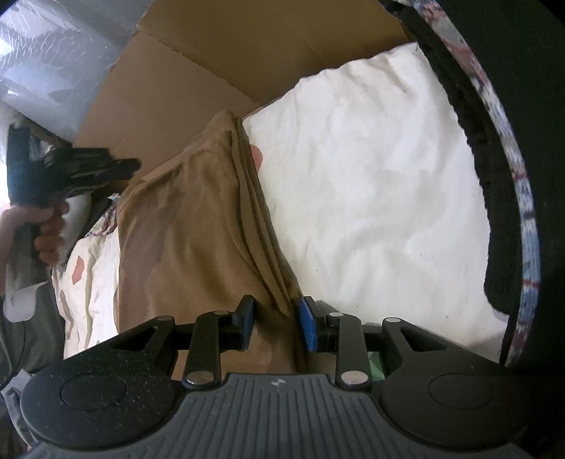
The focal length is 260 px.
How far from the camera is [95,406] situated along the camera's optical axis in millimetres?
37

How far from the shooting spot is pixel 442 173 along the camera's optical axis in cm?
12.3

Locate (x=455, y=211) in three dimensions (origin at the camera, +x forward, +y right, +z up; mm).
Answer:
(113, 90, 15)

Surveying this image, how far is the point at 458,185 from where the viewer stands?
0.12 m

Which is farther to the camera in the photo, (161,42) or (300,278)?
(161,42)

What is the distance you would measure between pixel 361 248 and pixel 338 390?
105mm

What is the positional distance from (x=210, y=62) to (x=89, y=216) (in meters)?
0.56

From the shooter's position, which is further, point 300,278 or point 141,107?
point 141,107

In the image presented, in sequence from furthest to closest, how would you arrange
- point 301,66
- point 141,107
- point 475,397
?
point 141,107
point 301,66
point 475,397

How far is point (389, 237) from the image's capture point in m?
0.14

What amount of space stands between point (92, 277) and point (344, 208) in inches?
24.01

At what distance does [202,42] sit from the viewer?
263mm

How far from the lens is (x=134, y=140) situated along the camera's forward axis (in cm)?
45.4

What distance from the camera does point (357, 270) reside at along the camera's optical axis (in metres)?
0.14

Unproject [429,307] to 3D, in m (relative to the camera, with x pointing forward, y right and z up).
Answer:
(0.109, 0.072, -0.032)

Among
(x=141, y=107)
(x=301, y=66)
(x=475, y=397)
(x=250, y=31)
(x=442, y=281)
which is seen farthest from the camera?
(x=141, y=107)

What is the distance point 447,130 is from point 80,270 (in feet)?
2.46

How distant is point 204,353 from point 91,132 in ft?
1.94

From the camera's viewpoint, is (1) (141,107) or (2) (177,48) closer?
(2) (177,48)

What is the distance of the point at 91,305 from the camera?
46.0 cm

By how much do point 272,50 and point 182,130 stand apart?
23.4 cm

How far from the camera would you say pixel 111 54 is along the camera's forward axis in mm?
297

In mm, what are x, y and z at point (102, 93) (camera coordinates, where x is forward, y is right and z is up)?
(334, -317, 266)
